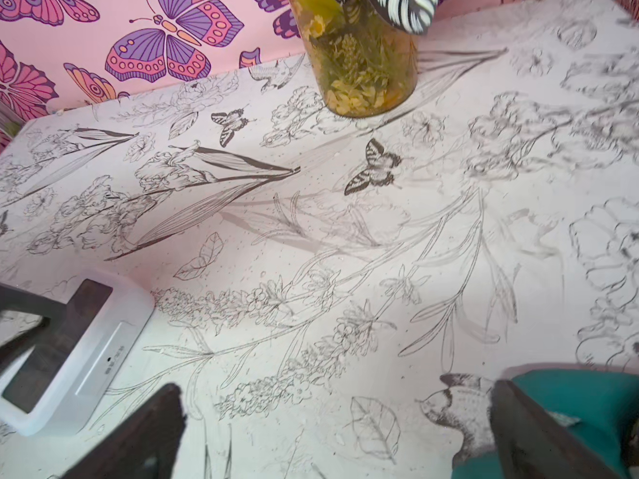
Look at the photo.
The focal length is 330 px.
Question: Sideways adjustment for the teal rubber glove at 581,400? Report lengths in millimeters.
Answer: Right by 163 mm.

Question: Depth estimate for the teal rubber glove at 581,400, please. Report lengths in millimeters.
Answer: Approximately 216 mm.

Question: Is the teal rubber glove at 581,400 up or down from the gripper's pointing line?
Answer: Down.

